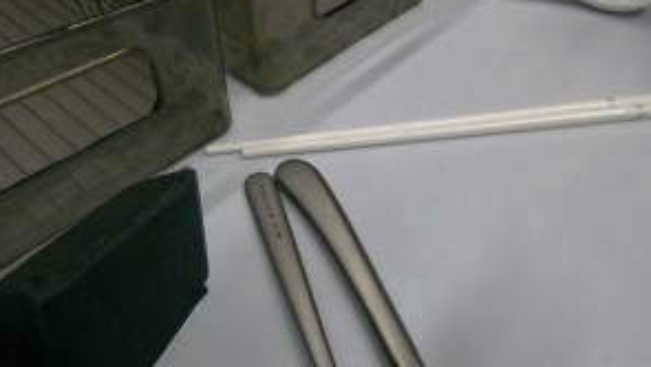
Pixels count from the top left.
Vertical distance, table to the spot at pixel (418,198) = 0.000 m.
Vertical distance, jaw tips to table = 0.083 m.
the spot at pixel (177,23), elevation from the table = 0.065 m.
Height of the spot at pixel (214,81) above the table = 0.032 m.
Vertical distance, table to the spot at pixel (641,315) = 0.000 m.
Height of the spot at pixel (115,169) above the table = 0.017 m.
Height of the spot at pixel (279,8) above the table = 0.048 m.
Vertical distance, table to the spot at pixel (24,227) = 0.016 m.
